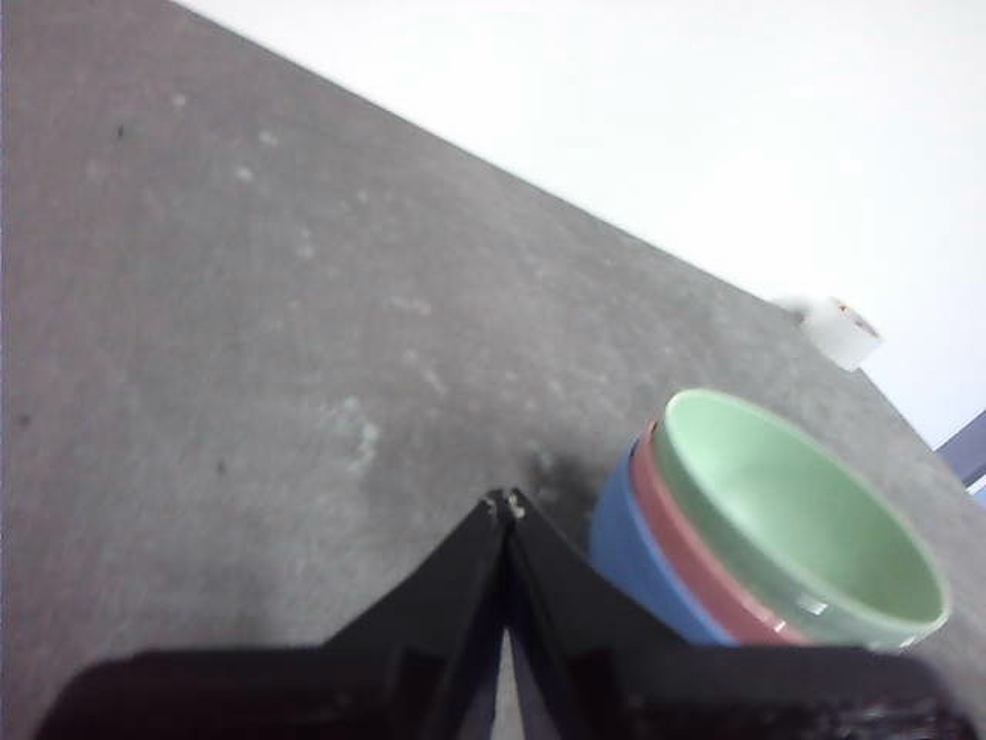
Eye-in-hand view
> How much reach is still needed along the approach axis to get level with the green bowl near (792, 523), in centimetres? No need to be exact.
23 centimetres
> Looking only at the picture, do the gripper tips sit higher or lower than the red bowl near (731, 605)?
higher
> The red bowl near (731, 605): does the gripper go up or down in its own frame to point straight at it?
down
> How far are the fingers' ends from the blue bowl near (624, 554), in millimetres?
203 millimetres
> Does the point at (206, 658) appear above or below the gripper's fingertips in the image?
below
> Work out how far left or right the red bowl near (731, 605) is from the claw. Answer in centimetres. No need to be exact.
right by 9 centimetres
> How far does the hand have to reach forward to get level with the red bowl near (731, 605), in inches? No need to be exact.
5 inches
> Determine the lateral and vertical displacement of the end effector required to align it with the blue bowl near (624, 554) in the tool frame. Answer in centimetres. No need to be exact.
right by 5 centimetres / down by 12 centimetres
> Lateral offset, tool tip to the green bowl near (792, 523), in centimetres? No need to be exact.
right by 16 centimetres
